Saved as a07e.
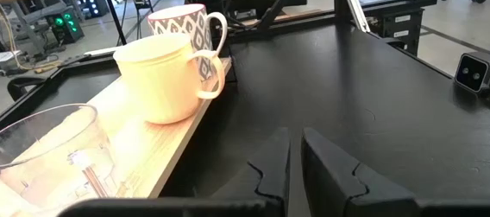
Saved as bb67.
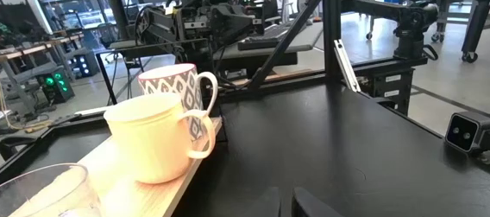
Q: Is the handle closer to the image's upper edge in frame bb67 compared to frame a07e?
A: no
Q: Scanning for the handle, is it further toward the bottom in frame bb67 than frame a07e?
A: yes
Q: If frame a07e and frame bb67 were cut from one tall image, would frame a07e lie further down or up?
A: down
